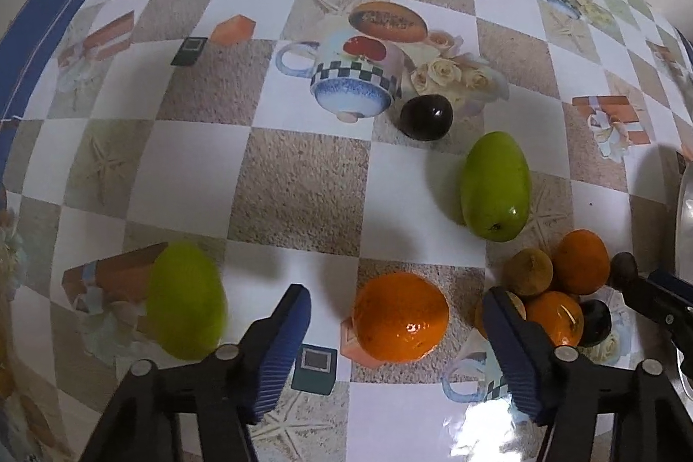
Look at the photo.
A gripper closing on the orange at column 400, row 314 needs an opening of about 0.040 m.
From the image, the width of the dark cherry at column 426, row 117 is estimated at 0.028 m.
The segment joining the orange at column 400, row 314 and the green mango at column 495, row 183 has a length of 0.072 m.
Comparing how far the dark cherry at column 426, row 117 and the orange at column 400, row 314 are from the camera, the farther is the dark cherry.
